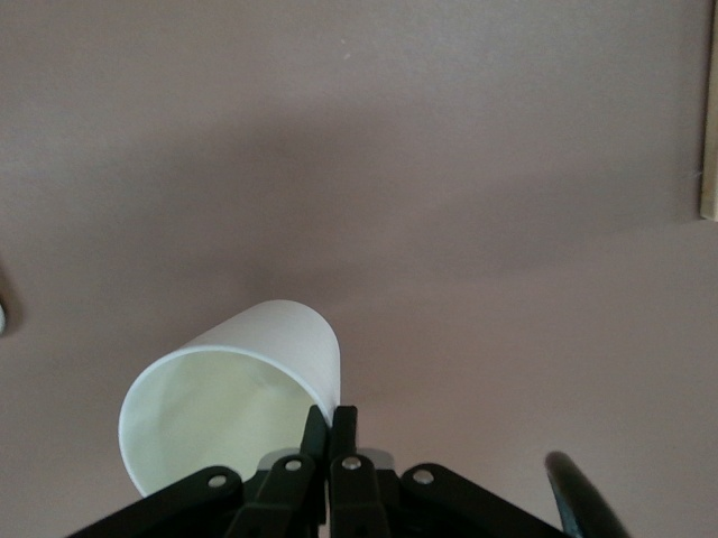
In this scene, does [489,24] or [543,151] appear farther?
[543,151]

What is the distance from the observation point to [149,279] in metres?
0.353

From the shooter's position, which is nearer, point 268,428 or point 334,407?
point 334,407

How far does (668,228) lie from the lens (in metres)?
0.334

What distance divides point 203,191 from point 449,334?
22.9 cm

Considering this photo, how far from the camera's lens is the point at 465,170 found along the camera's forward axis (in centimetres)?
31.9

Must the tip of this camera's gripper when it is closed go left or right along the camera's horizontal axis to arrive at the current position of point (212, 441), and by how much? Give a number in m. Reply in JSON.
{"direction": "left", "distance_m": 0.053}

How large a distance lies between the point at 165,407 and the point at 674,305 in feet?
1.277

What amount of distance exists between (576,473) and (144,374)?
0.451 ft

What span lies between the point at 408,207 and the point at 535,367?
0.611 feet

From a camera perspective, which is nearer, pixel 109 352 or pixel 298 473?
pixel 298 473

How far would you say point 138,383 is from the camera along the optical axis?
14.7 cm

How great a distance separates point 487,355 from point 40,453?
1.450 ft

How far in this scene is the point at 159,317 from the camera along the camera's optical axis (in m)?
0.367

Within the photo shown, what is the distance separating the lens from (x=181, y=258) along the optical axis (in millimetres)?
346

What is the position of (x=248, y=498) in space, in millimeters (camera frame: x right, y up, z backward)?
(-29, -58, -110)

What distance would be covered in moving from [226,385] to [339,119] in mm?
195

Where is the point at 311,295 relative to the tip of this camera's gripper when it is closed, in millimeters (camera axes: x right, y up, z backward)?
(-31, 40, -194)

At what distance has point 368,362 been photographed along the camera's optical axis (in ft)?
1.255

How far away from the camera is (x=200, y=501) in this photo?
101mm

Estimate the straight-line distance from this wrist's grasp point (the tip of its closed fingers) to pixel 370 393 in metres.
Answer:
0.238

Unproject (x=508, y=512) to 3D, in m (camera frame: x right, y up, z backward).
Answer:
(0.032, -0.053, -0.095)

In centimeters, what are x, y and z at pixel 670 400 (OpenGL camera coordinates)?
(28.5, -12.0, -39.7)

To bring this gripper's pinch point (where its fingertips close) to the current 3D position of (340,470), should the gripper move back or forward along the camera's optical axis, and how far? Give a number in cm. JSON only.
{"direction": "back", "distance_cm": 5.0}

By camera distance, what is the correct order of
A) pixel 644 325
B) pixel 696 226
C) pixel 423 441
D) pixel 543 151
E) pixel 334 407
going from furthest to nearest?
pixel 423 441 → pixel 644 325 → pixel 696 226 → pixel 543 151 → pixel 334 407

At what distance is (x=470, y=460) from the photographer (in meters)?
0.426

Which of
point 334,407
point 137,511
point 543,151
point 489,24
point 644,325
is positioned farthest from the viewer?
point 644,325
